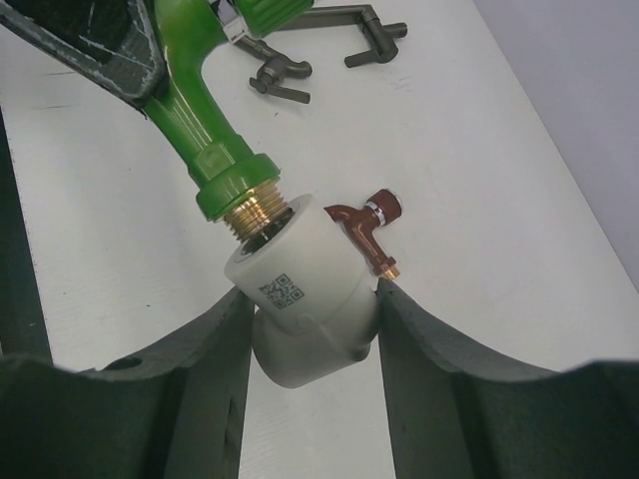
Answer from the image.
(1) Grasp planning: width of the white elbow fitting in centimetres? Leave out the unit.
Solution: 3.7
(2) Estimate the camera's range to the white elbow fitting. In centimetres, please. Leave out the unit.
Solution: 11.3
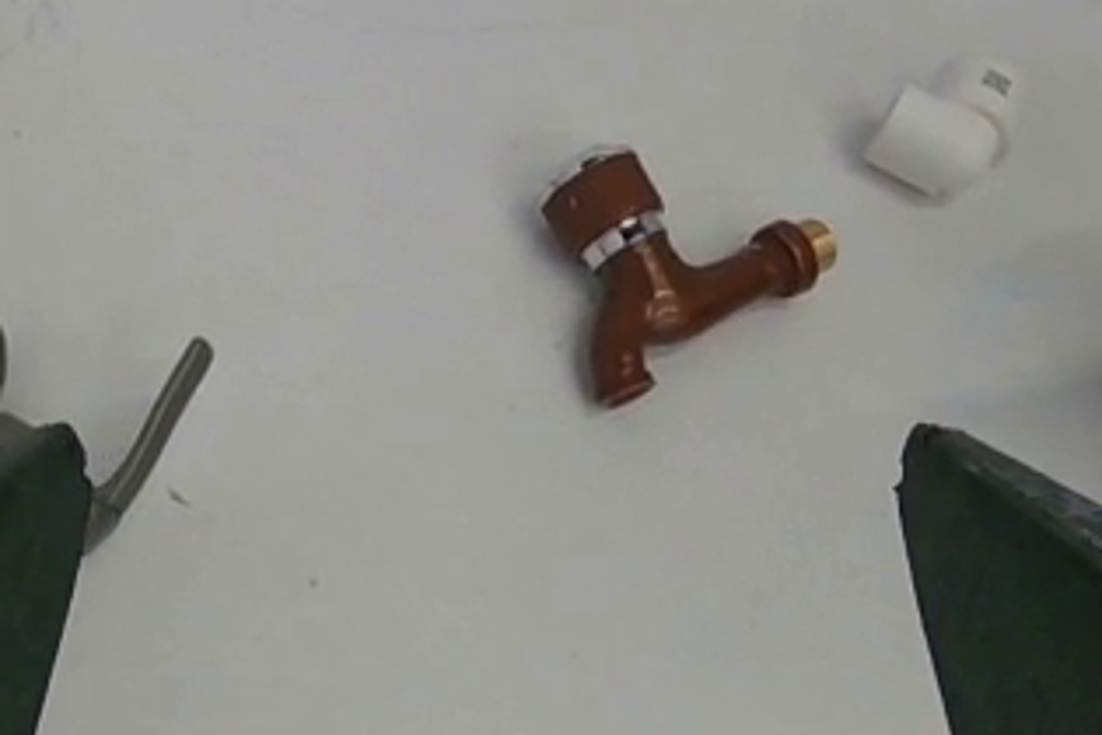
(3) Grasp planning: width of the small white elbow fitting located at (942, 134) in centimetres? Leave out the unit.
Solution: 4.8
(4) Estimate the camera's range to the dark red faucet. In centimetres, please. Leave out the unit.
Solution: 45.3
